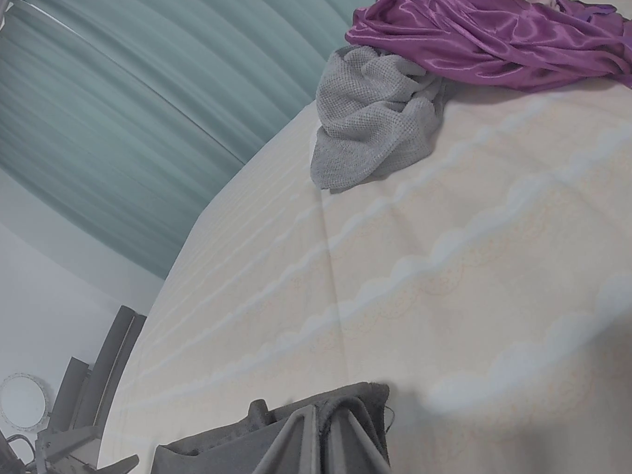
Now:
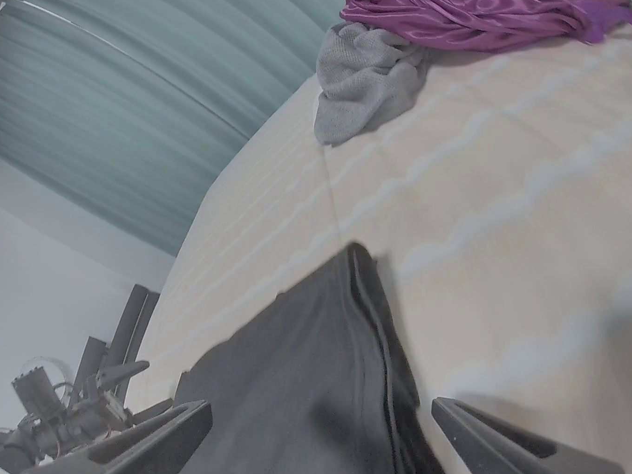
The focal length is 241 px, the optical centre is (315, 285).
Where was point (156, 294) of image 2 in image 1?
[142, 318]
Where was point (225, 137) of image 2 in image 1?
[222, 162]
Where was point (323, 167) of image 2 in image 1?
[320, 219]
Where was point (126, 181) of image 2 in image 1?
[119, 200]
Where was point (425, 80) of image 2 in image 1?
[443, 119]
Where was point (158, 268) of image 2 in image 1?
[147, 291]
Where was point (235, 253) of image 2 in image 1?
[217, 307]
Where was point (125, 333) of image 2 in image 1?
[109, 356]
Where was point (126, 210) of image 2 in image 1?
[117, 229]
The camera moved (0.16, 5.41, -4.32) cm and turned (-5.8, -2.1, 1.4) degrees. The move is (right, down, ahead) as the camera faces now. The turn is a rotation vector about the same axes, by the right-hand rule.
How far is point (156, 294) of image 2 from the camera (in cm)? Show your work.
Match in image 1: (142, 318)
Lens distortion: too large to triangulate
Depth: about 215.9 cm
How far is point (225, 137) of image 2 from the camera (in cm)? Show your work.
Match in image 1: (222, 162)
Lens distortion: too large to triangulate
Depth: about 141.8 cm
